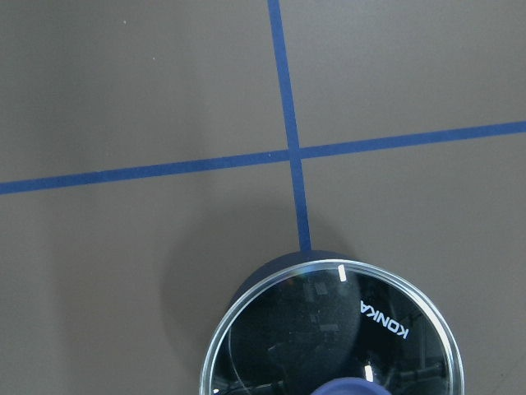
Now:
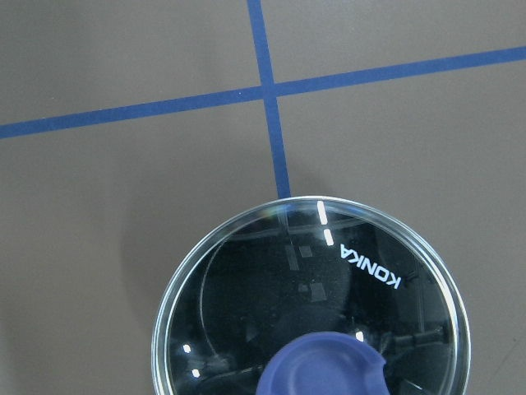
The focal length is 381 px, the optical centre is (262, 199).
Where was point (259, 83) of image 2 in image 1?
[286, 147]
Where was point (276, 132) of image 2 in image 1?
[300, 189]
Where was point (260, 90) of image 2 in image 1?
[287, 153]
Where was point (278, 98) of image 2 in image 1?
[302, 160]
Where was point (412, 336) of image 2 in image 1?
[414, 372]
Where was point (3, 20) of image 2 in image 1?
[67, 86]
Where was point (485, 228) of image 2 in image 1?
[478, 277]
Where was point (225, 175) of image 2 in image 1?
[254, 225]
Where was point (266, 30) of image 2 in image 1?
[294, 102]
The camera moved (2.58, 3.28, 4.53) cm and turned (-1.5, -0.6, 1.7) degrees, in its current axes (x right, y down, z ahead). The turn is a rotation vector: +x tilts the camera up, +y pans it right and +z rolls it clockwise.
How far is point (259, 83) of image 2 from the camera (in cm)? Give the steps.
Match in image 1: (286, 147)
Lens distortion: small
Corrected for the turn = (286, 147) rotated by (1.5, 0.6, -1.7) degrees = (288, 136)
Disparity in y = 136 - 83 = 53 px
Pixels from centre = 136 - 199 = -63 px
Depth = (focal length * move down - pixels from centre * move ahead) / disparity = (381 * 3.28 - (-63) * 4.53) / 53 = (1249.68 - (-285.39)) / 53 = 1535.07 / 53 = 29.0 cm
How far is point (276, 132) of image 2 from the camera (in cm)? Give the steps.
Match in image 1: (300, 189)
Lens distortion: small
Corrected for the turn = (300, 189) rotated by (1.5, 0.6, -1.7) degrees = (304, 178)
Disparity in y = 178 - 132 = 46 px
Pixels from centre = 178 - 199 = -21 px
Depth = (focal length * move down - pixels from centre * move ahead) / disparity = (381 * 3.28 - (-21) * 4.53) / 46 = (1249.68 - (-95.13)) / 46 = 1344.81 / 46 = 29.2 cm
